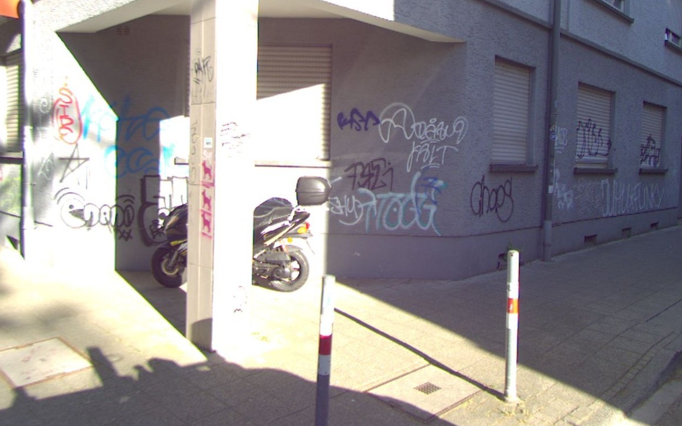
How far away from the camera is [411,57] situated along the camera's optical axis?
22.0 feet

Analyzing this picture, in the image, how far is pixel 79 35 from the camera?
661 cm

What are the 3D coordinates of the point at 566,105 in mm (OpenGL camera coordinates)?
(3482, 1604, -8719)

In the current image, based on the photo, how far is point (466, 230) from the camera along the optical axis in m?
6.93

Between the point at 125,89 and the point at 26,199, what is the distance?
1.94m

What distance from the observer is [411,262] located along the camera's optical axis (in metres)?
6.94

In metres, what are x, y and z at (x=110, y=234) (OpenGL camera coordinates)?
(-2.80, -0.25, -6.88)

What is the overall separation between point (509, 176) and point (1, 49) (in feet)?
24.3

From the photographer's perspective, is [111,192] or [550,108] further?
[550,108]

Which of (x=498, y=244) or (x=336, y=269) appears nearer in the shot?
(x=336, y=269)

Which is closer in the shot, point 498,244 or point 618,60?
point 498,244

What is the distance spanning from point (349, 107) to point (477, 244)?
2.31 metres

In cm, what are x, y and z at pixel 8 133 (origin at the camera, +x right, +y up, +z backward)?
(-491, 113, -828)

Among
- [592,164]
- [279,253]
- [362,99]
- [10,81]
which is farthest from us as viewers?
[592,164]

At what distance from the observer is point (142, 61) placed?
6.64 metres

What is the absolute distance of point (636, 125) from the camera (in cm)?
1111

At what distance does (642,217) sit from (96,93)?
34.6ft

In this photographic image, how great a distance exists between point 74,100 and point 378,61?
3658 mm

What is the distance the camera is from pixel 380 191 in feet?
22.5

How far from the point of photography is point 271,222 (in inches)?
230

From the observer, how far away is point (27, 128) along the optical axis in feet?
23.1

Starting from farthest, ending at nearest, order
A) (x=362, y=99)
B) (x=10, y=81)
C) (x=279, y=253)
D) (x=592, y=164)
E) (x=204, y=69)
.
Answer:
(x=592, y=164) > (x=10, y=81) > (x=362, y=99) > (x=279, y=253) > (x=204, y=69)

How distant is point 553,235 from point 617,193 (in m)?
2.61
